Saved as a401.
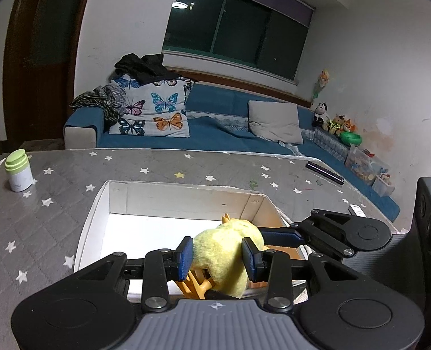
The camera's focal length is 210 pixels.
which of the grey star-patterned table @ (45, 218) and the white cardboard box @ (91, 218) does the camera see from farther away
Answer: When the grey star-patterned table @ (45, 218) and the white cardboard box @ (91, 218) are compared by camera distance, the farther is the grey star-patterned table.
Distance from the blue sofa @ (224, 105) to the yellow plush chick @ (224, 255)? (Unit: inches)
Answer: The distance from the yellow plush chick @ (224, 255) to the blue sofa @ (224, 105) is 78.0 inches.
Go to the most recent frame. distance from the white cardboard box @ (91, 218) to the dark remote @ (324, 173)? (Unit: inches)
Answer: As the crow flies, the white cardboard box @ (91, 218) to the dark remote @ (324, 173) is 29.5 inches.
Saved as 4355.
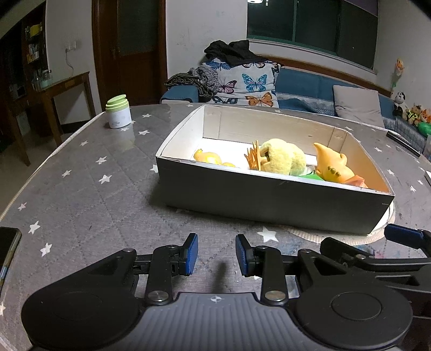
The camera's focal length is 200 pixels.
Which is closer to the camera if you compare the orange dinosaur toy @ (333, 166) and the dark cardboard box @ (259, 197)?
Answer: Weighing the orange dinosaur toy @ (333, 166) against the dark cardboard box @ (259, 197) for camera distance, the nearer is the dark cardboard box.
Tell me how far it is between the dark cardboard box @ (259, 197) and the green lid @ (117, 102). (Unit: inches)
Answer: A straight line from the dark cardboard box @ (259, 197) to the green lid @ (117, 102) would be 16.6 inches long.
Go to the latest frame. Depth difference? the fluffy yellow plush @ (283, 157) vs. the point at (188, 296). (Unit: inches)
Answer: Depth-wise, the fluffy yellow plush @ (283, 157) exceeds the point at (188, 296) by 7.5 inches.
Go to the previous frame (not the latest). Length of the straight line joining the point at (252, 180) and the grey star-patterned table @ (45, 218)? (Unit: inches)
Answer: The point at (252, 180) and the grey star-patterned table @ (45, 218) sit about 19.2 inches from each other.
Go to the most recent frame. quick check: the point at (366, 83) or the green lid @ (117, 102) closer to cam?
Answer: When the point at (366, 83) and the green lid @ (117, 102) are compared by distance to the camera, the closer is the green lid @ (117, 102).
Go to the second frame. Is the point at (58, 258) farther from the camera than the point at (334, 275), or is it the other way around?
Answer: Between the point at (58, 258) and the point at (334, 275), the object deeper in the scene is the point at (58, 258).
